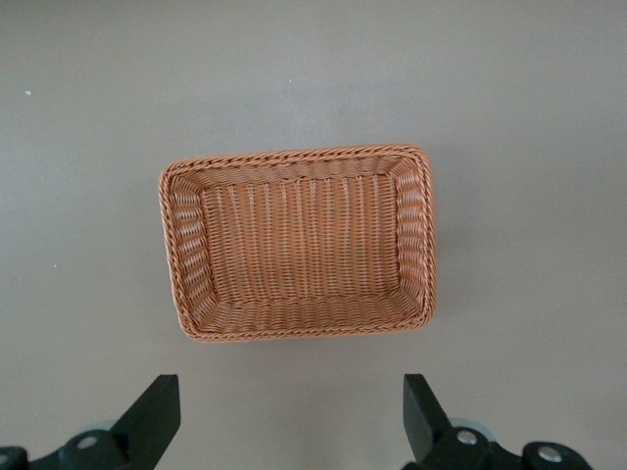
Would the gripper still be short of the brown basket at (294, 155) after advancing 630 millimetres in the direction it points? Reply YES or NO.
NO
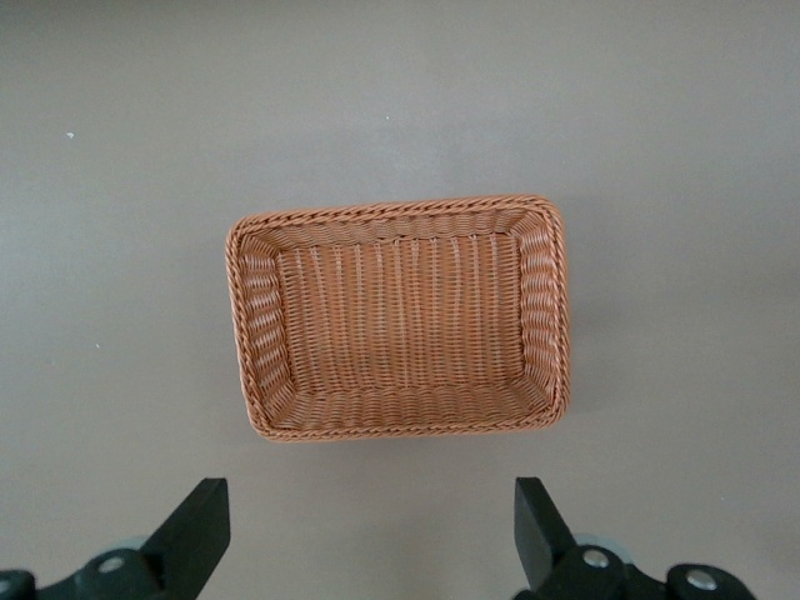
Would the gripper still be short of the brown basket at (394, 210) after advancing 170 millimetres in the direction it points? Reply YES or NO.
YES
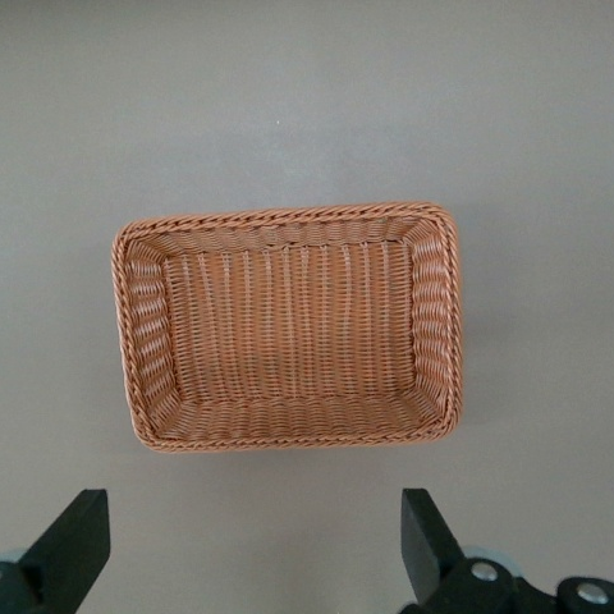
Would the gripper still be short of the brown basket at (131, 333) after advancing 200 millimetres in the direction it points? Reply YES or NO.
YES
